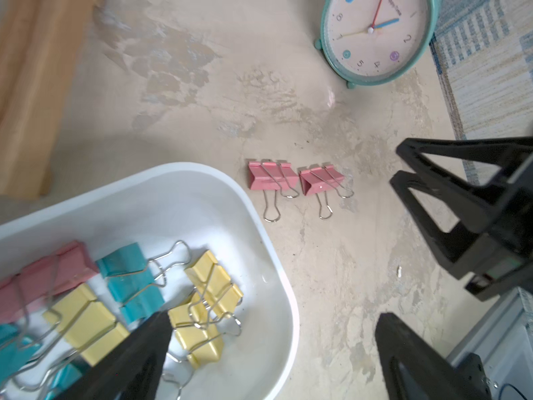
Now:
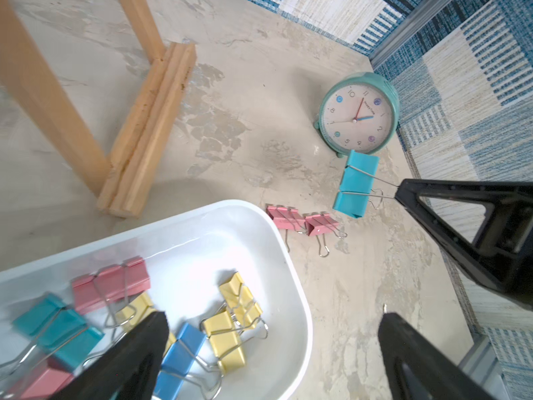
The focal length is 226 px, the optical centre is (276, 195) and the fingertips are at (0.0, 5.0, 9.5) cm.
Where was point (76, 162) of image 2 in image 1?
out of view
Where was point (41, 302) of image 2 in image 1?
out of view
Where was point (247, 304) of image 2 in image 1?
[220, 290]
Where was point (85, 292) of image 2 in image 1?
[4, 297]
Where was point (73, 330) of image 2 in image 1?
out of view
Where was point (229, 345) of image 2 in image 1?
[198, 338]
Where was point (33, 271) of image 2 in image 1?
out of view
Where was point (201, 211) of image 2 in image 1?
[130, 183]
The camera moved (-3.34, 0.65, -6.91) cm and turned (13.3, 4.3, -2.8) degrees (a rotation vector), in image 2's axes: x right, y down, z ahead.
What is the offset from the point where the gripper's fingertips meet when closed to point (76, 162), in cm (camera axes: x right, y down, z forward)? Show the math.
Same point in image 1: out of view, so can't triangulate
Depth by eye: about 15.1 cm
Right of the camera = (x - centre x) * depth / focal length = (76 - 276) * 15.1 / 226 = -13.4 cm
Down from the camera = (y - centre y) * depth / focal length = (162 - 195) * 15.1 / 226 = -2.2 cm
Offset = (right, down, depth) - fingertips = (-13.4, -2.2, 15.1) - (0.0, 5.0, 9.5) = (-13.4, -7.2, 5.6) cm
If I closed now, would that point be between the fingertips? no
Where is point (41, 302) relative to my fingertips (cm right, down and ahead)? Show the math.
Same point in image 1: out of view, so can't triangulate
Depth by eye: about 16.5 cm
Right of the camera: about -17.3 cm
Down from the camera: about 7.4 cm
Offset = (right, down, depth) - fingertips = (-17.3, 7.4, 16.5) - (0.0, 5.0, 9.5) = (-17.3, 2.4, 7.0) cm
If I closed now, would that point be between the fingertips? no
